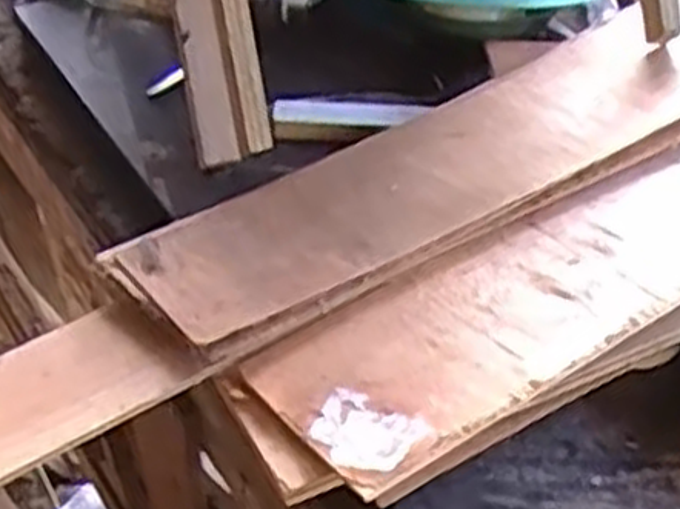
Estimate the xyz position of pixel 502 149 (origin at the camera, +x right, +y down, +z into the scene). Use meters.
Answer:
(0.110, -0.071, 0.733)

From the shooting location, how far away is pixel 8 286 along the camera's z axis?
127.5 cm

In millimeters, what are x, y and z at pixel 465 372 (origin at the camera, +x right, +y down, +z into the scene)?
(69, 65, 590)

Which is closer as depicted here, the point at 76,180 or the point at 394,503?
the point at 394,503

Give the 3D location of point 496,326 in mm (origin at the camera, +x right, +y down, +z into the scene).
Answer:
(89, 41, 612)

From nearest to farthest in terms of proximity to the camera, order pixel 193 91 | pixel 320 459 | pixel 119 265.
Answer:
pixel 320 459
pixel 119 265
pixel 193 91

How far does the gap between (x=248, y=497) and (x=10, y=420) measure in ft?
0.578

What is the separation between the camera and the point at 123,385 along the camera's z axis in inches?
24.19

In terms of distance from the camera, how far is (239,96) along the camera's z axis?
74.6cm

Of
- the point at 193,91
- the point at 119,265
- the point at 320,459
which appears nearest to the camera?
the point at 320,459

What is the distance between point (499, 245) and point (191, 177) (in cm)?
25.4

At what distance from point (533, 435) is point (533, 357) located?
0.064 metres

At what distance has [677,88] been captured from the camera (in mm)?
784

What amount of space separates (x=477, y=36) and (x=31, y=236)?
0.797 m

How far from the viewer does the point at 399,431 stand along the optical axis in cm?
55.5

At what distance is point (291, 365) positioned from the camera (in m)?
0.612

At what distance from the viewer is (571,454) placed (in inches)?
24.26

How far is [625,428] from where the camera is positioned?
0.637 m

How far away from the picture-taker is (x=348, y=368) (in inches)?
23.70

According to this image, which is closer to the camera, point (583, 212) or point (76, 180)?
point (583, 212)

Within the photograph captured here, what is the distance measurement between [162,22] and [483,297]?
0.465 metres

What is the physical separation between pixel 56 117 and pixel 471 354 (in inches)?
18.34

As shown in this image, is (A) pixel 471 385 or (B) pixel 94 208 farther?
(B) pixel 94 208
